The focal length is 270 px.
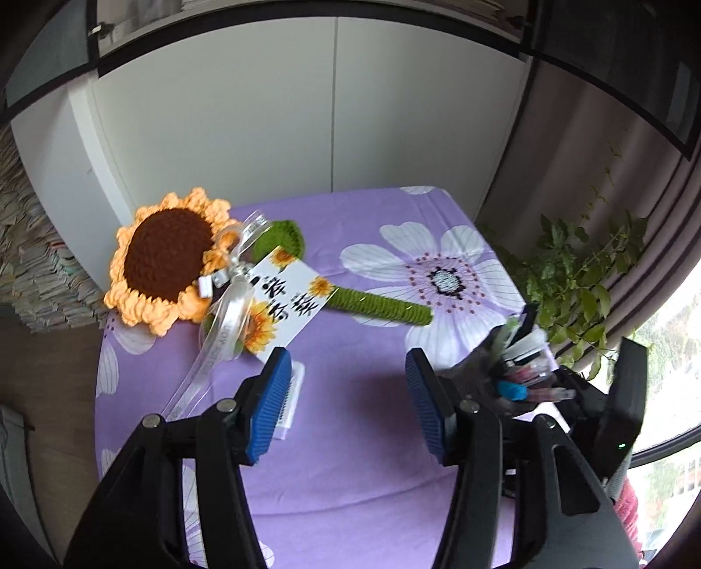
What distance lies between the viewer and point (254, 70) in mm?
362

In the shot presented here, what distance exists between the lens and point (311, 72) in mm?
402

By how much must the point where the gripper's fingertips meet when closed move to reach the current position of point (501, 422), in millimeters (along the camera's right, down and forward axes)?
(49, 10, -61)

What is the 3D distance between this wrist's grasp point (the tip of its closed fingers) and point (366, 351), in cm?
14.6

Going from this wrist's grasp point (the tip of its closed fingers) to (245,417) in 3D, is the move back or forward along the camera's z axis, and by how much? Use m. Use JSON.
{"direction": "back", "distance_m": 0.060}

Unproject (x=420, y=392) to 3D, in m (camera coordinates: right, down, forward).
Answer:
(0.026, 0.040, 0.093)

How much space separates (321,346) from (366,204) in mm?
248

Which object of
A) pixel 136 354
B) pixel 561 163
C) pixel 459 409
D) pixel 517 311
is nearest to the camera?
pixel 459 409

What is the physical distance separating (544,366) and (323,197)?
385 mm

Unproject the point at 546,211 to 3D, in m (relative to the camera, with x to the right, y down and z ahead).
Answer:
(0.575, -0.220, 0.623)

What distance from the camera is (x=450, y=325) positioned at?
0.29 m

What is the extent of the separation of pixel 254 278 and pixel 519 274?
1.793 feet

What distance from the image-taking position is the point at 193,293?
26.0cm

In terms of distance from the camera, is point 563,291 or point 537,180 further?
point 537,180

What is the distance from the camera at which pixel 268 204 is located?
1.325 ft

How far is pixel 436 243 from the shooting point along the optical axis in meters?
0.37

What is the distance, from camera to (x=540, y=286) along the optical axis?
1.554ft

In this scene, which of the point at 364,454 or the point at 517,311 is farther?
the point at 517,311

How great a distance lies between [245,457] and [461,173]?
0.84 meters

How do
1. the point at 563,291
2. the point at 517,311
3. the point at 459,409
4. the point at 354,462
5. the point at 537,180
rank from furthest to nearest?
the point at 537,180, the point at 563,291, the point at 517,311, the point at 354,462, the point at 459,409

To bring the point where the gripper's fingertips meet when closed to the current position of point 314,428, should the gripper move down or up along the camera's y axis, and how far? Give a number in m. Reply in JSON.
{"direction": "down", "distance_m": 0.096}

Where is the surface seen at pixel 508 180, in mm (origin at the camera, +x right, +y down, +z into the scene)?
(523, -354, 739)

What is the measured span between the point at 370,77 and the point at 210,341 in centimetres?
55.8

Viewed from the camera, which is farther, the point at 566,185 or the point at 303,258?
the point at 566,185

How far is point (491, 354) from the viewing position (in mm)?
166

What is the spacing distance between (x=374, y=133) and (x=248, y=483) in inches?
26.35

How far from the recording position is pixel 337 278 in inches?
12.78
